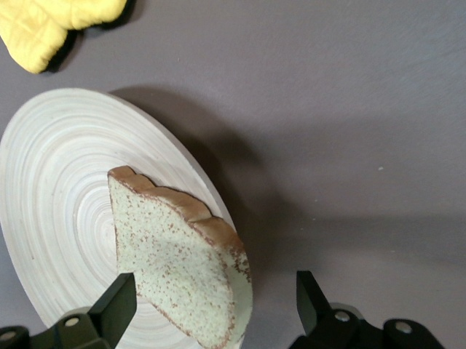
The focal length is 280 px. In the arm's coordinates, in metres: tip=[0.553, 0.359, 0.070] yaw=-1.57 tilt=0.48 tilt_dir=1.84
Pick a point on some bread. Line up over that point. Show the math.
Bread: at (185, 256)
Going straight down, the gripper lands at: (223, 270)
Gap right in the image ≈ -0.036 m
Gap up in the image ≈ -0.005 m (measured in the arm's xy plane; from this camera angle, the point appears above the landing spot)
Image right, in the arm's axes = (cos(yaw), sin(yaw)) = (cos(-1.57), sin(-1.57)) = (0.001, -1.000)
Image up, in the arm's axes = (-sin(yaw), cos(yaw)) = (1.000, 0.001)
Move = gap right × image right + gap up × image up = -0.036 × (0.001, -1.000) + (-0.005) × (1.000, 0.001) = (-0.005, 0.036) m
New position = tip + move = (0.553, 0.359) + (-0.005, 0.036) = (0.548, 0.395) m
Distance to move = √((-0.005)² + 0.036²) = 0.036 m
Lined up before the move (within 0.02 m)? 0.036 ≥ 0.02, so no
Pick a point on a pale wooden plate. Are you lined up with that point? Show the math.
Pale wooden plate: at (68, 134)
Going straight down, the gripper lands at: (223, 270)
Gap right in the image ≈ -0.170 m
Gap up in the image ≈ 0.075 m
Image right, in the arm's axes = (cos(yaw), sin(yaw)) = (cos(-1.57), sin(-1.57)) = (0.001, -1.000)
Image up, in the arm's axes = (-sin(yaw), cos(yaw)) = (1.000, 0.001)
Move = gap right × image right + gap up × image up = -0.170 × (0.001, -1.000) + 0.075 × (1.000, 0.001) = (0.075, 0.170) m
New position = tip + move = (0.553, 0.359) + (0.075, 0.170) = (0.628, 0.529) m
Distance to move = √(0.075² + 0.170²) = 0.186 m
Lined up (within 0.02 m)? 0.186 ≥ 0.02, so no
